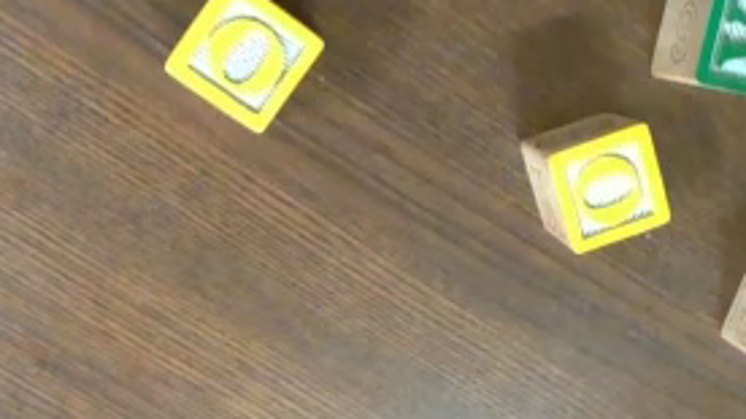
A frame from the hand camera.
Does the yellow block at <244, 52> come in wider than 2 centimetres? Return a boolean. true
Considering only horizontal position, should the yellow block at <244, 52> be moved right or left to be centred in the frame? right
